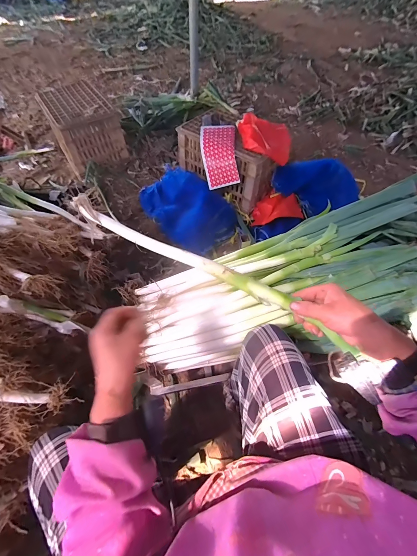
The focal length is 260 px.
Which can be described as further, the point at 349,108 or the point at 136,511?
the point at 349,108

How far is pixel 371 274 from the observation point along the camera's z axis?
540mm

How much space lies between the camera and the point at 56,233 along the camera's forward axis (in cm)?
79.7

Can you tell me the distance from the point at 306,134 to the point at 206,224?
1.282m

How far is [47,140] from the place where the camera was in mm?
1732

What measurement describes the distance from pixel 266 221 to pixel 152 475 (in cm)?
107.1

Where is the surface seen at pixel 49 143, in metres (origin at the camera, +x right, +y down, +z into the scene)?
(-1.048, -0.888, 1.711)

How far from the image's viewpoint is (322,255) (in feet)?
1.993

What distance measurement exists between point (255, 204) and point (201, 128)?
17.40 inches

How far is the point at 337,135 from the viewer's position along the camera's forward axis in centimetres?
178.2

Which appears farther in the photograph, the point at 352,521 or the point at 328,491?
the point at 328,491

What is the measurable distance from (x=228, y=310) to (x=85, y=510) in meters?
0.399

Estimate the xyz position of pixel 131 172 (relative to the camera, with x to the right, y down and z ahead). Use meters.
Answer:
(-0.456, -0.623, 1.529)

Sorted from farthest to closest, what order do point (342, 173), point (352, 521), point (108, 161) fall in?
point (108, 161)
point (342, 173)
point (352, 521)

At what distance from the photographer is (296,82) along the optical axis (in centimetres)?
224.4

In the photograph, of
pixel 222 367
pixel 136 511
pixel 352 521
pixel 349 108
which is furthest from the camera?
pixel 349 108

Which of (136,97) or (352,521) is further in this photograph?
(136,97)

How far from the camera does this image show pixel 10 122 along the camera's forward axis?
72.83 inches

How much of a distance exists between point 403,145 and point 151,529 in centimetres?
230.4

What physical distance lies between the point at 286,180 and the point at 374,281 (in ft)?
2.757

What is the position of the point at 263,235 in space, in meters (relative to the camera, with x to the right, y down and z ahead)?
(0.253, -0.198, 1.200)

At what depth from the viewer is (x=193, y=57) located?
1828 mm

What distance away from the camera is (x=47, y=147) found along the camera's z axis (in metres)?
1.681
